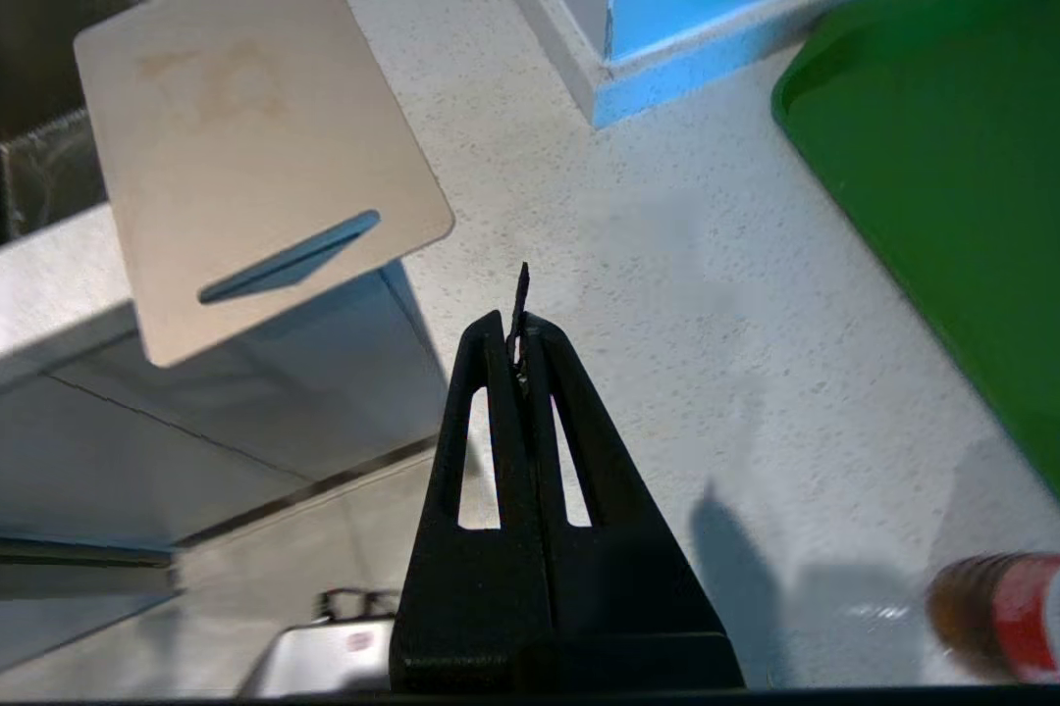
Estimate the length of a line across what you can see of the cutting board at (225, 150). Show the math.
Real size ≈ 24.8 cm
Endpoints: (111, 205), (384, 76)
Size in pixels = √((384 - 111)² + (205 - 76)²) = 302 px
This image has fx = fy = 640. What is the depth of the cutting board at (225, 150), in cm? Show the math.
Depth = focal length × real size / size in pixels = 640 × 24.8 / 302 = 52.6 cm
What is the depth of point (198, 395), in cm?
67.0
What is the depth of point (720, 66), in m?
0.462
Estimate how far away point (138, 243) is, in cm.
50.1
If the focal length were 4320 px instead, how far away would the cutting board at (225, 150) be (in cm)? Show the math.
Depth = focal length × real size / size in pixels = 4320 × 24.8 / 302 = 354.8 cm
